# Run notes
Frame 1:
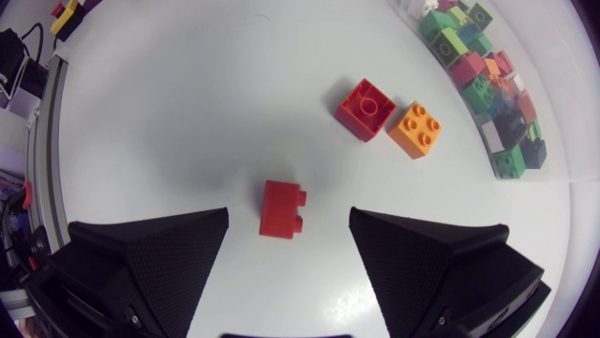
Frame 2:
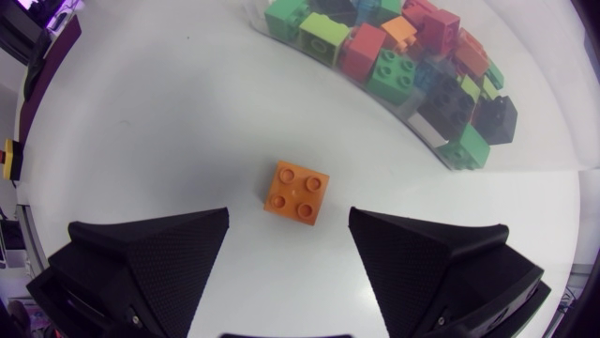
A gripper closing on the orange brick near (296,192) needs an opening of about 32 mm.
